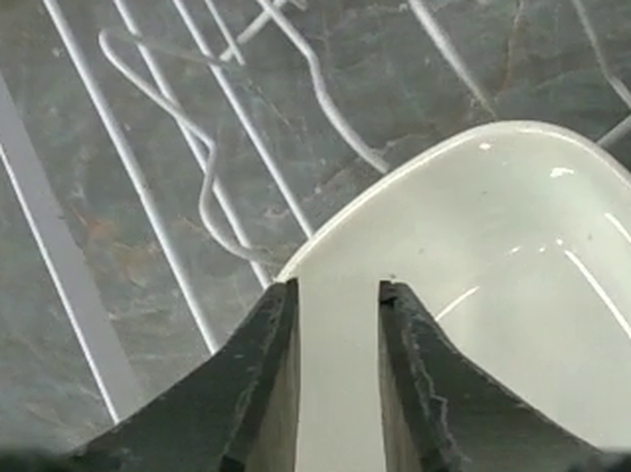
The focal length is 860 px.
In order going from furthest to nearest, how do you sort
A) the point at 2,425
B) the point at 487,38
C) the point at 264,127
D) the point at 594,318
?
the point at 2,425
the point at 264,127
the point at 487,38
the point at 594,318

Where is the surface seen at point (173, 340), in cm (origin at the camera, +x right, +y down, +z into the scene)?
(-5.5, 4.1, 33.8)

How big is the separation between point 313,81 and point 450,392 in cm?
22.5

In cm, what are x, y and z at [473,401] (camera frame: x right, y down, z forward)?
(1.7, 1.8, 9.1)

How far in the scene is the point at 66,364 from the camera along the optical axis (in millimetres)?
374

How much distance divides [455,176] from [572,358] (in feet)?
0.175

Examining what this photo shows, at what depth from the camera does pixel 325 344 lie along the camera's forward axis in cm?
20.1

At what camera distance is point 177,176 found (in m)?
0.343

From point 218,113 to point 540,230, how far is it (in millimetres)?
165

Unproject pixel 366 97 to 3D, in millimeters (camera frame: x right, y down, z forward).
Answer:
(18, -48, 293)

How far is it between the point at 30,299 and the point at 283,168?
15.0 cm

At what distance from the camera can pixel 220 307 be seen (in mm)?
325

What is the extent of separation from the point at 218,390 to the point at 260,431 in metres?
0.010

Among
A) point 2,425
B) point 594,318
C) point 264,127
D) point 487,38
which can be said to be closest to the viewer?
point 594,318

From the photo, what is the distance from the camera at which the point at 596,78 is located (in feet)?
0.809

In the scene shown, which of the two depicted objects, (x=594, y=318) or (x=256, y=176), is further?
(x=256, y=176)

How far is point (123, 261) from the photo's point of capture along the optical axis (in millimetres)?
357

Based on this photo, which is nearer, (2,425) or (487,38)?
(487,38)

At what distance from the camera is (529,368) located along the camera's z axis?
0.209 meters

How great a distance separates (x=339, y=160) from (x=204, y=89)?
73mm

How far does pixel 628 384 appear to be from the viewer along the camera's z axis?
0.644 ft

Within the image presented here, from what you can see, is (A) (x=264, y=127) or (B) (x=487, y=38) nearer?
(B) (x=487, y=38)

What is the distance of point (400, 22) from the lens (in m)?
0.287
